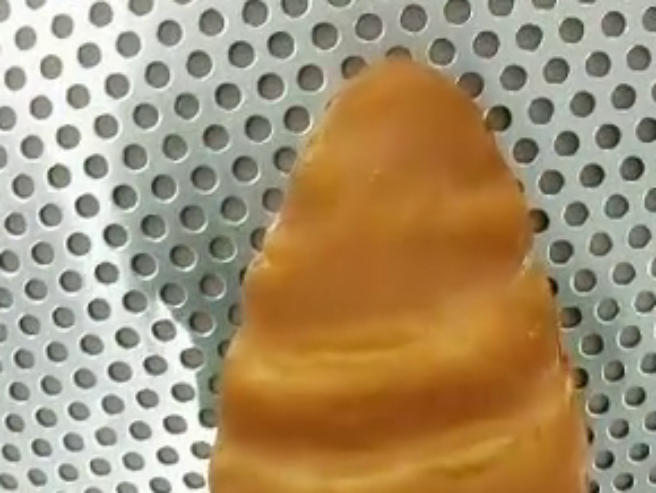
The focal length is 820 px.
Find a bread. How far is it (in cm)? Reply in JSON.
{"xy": [396, 476], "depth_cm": 12.5}
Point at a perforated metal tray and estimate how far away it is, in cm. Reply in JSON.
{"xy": [39, 41], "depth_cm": 13.9}
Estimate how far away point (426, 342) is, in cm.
12.4
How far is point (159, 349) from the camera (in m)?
0.162
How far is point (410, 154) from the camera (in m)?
0.125
